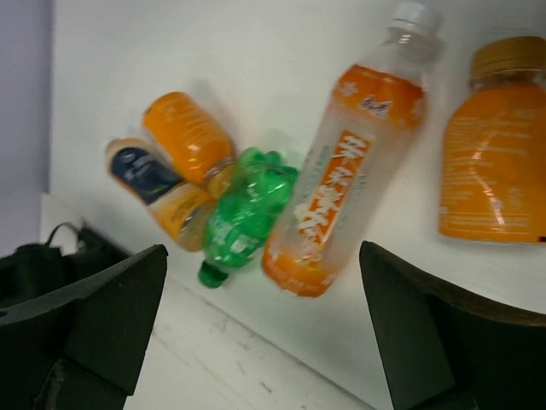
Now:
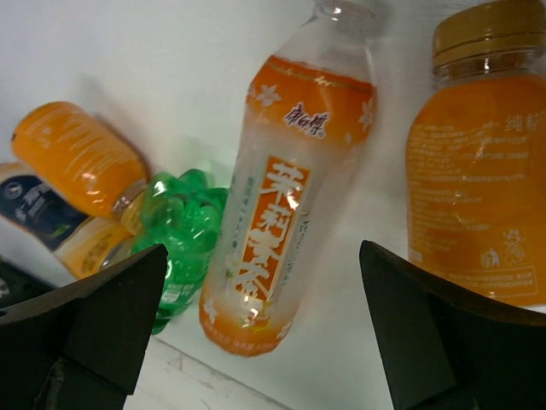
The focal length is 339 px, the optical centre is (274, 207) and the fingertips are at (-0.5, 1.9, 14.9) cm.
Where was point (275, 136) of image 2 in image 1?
[349, 116]
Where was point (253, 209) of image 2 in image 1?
[324, 169]
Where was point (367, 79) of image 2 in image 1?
[420, 84]
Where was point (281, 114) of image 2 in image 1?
[356, 102]
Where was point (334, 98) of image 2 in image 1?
[396, 93]
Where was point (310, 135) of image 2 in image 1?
[376, 116]
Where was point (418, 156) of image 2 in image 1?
[451, 137]
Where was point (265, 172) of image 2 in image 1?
[338, 141]
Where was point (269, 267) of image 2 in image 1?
[328, 217]
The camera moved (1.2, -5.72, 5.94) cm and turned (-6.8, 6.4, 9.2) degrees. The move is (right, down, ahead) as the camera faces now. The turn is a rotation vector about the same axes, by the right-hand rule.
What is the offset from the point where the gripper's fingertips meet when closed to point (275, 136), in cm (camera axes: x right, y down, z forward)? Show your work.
In image 1: (349, 116)
Lens distortion: small
With the camera's turn undone = (349, 116) rotated by (6.8, -6.4, -9.2) degrees = (293, 65)
Shift in y = 65 - 136 = -71 px
Pixels from centre = 65 - 207 = -142 px
Depth = (focal length * move down - pixels from centre * move ahead) / shift = (339 * (-5.72) - (-142) * 5.94) / (-71) = (-1939.08 - (-843.48)) / (-71) = -1095.6 / (-71) = 15.4 cm
Right of the camera = (x - centre x) * depth / focal length = (275 - 274) * 15.4 / 339 = 0.0 cm
Down from the camera = (y - centre y) * depth / focal length = (136 - 207) * 15.4 / 339 = -3.2 cm
Offset = (right, down, depth) - fingertips = (0.0, -3.2, 15.4) - (-0.5, 1.9, 14.9) = (0.5, -5.1, 0.5) cm
Between the fingers? no
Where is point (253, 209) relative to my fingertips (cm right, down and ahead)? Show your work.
In image 1: (324, 169)
Lens distortion: small
With the camera's turn undone = (324, 169) rotated by (6.8, -6.4, -9.2) degrees = (277, 124)
Shift in y = 124 - 209 = -85 px
Pixels from centre = 124 - 207 = -83 px
Depth = (focal length * move down - pixels from centre * move ahead) / shift = (339 * (-5.72) - (-83) * 5.94) / (-85) = (-1939.08 - (-493.02)) / (-85) = -1446.06 / (-85) = 17.0 cm
Right of the camera = (x - centre x) * depth / focal length = (253 - 274) * 17.0 / 339 = -1.1 cm
Down from the camera = (y - centre y) * depth / focal length = (209 - 207) * 17.0 / 339 = 0.1 cm
Offset = (right, down, depth) - fingertips = (-1.1, 0.1, 17.0) - (-0.5, 1.9, 14.9) = (-0.6, -1.8, 2.1) cm
Between the fingers? no
